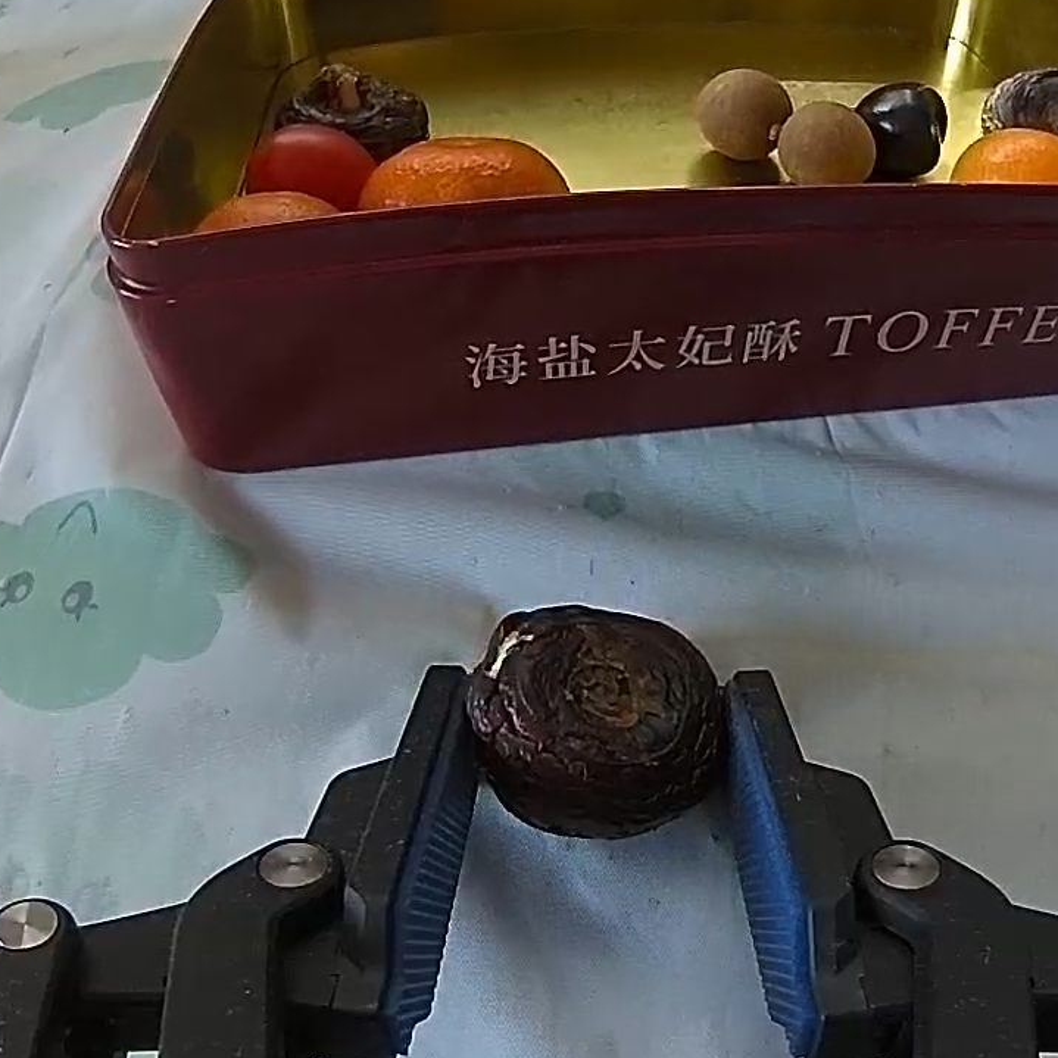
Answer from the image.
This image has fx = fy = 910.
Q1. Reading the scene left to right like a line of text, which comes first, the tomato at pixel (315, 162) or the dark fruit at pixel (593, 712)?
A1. the tomato

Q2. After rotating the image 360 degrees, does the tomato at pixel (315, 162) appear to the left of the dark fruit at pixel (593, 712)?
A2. yes

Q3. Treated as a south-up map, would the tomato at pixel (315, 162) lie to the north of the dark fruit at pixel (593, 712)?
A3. no

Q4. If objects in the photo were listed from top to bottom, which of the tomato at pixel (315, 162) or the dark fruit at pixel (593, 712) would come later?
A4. the dark fruit

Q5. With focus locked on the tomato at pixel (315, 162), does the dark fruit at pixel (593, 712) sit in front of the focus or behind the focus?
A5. in front of the focus

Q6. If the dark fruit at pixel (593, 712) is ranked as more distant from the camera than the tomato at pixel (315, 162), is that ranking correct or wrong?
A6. wrong

